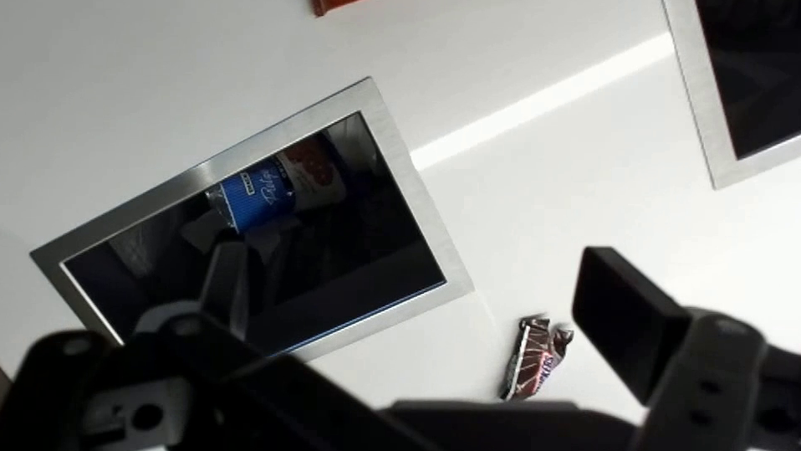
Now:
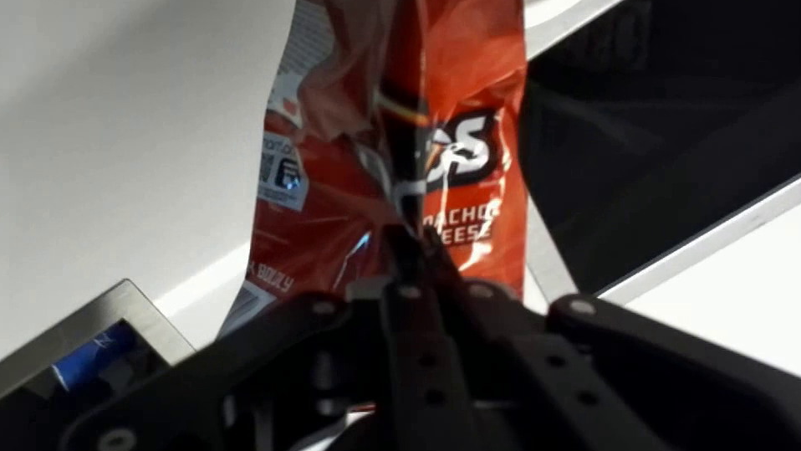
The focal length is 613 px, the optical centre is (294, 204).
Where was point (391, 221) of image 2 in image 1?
moved
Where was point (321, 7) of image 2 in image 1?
out of view
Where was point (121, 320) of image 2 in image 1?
[356, 113]
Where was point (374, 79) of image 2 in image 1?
out of view
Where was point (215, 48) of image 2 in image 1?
out of view
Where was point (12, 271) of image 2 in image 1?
[287, 56]
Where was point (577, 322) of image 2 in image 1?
on the gripper
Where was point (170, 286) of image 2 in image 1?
[400, 89]
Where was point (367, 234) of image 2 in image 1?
moved
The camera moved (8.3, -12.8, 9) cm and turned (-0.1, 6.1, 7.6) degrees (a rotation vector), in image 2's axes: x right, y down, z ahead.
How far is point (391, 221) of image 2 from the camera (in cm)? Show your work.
Match in image 1: it moved, so can't triangulate
Estimated depth ≈ 15.3 cm
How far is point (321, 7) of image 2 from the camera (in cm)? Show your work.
Match in image 1: out of view, so can't triangulate
Estimated depth ≈ 15.6 cm
